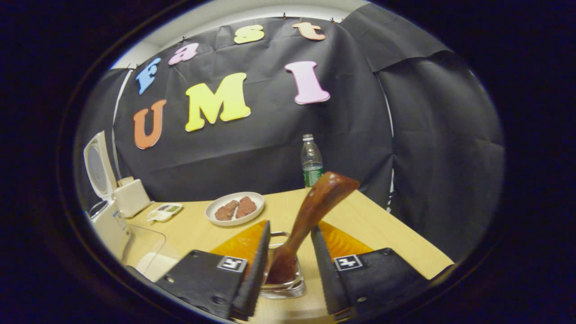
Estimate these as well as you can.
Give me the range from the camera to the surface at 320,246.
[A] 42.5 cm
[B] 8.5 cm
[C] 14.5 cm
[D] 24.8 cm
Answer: [B] 8.5 cm
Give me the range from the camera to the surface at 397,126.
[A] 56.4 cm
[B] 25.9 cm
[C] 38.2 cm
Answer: [A] 56.4 cm
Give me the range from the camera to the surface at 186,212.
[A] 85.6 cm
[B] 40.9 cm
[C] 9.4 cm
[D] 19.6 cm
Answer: [B] 40.9 cm
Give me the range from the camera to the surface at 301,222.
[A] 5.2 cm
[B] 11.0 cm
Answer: [B] 11.0 cm
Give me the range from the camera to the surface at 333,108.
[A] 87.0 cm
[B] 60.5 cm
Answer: [B] 60.5 cm
